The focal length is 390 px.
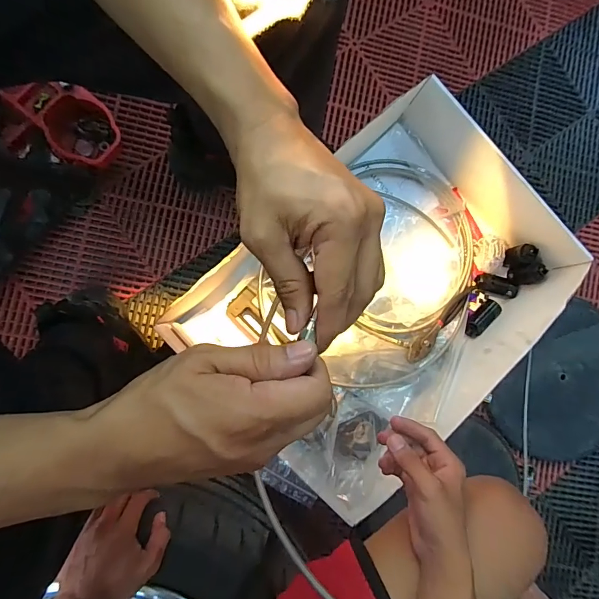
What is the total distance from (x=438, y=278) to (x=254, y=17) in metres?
0.627

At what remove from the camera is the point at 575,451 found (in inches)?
32.32

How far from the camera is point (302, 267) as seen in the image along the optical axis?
233 millimetres

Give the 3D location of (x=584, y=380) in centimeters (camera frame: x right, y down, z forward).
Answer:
(60.3, 17.0, 80.5)

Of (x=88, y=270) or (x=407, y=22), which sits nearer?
(x=88, y=270)

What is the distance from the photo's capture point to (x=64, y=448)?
0.204m

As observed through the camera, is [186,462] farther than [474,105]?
No

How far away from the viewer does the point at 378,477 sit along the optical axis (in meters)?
0.667

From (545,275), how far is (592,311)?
195 mm

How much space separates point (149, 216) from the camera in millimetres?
751

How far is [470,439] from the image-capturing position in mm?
765

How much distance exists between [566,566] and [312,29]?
1077 millimetres

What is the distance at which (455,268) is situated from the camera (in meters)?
0.793

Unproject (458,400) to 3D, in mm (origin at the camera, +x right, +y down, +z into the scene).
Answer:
(278, 176, 671)

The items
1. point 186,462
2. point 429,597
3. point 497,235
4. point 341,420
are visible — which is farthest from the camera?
point 497,235

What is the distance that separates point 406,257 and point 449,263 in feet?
0.304

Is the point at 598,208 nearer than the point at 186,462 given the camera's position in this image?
No

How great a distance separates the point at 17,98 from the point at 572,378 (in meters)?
1.121

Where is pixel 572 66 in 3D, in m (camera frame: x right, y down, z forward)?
(0.624, -0.533, 0.866)

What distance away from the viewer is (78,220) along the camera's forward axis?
71.4cm

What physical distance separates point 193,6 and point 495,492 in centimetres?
49.4

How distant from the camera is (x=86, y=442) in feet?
0.678

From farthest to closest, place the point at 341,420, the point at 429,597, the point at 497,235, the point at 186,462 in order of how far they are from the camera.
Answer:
the point at 497,235, the point at 341,420, the point at 429,597, the point at 186,462
